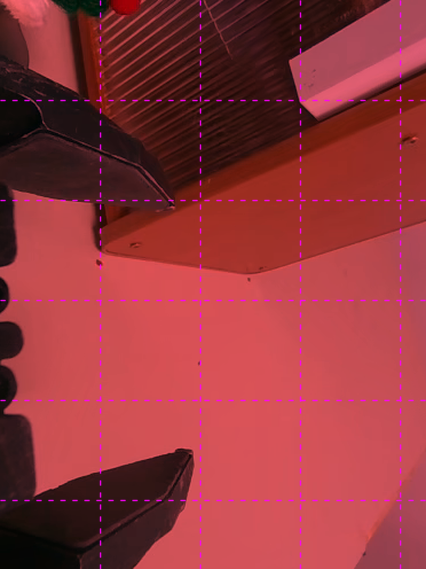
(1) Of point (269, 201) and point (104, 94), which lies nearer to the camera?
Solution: point (269, 201)
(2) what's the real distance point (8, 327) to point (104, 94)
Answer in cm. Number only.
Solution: 21.6
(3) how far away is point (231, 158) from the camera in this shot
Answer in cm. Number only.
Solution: 19.5
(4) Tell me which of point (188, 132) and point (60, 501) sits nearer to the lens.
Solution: point (60, 501)
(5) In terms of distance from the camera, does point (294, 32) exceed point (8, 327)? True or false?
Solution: true
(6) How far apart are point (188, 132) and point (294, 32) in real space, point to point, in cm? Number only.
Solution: 6.3
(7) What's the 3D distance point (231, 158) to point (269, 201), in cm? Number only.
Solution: 2.9
